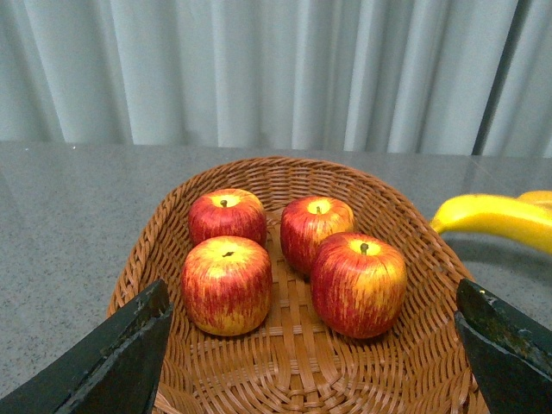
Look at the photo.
Input: What distance lies between the apple basket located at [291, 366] and the tips of the gripper? Measure in cm. No need to be exact.
Output: About 16 centimeters
Input: Before grasping the banana located at [503, 216], should you move the gripper right? Return a boolean.
Output: True
